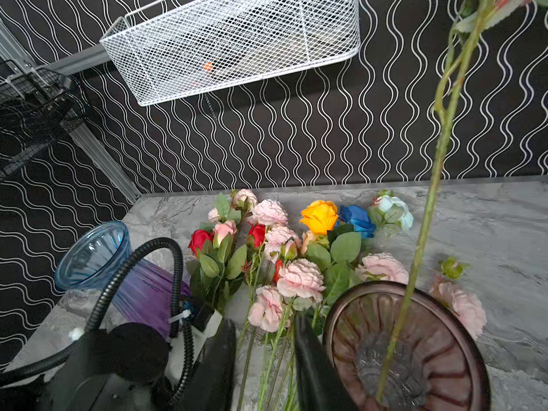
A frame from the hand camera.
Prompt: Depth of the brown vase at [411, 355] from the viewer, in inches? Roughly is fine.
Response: 8 inches

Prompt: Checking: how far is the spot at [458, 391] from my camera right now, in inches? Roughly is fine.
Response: 6 inches

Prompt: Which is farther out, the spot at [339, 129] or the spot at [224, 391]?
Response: the spot at [339, 129]

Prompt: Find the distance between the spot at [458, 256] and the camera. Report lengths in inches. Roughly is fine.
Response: 16 inches

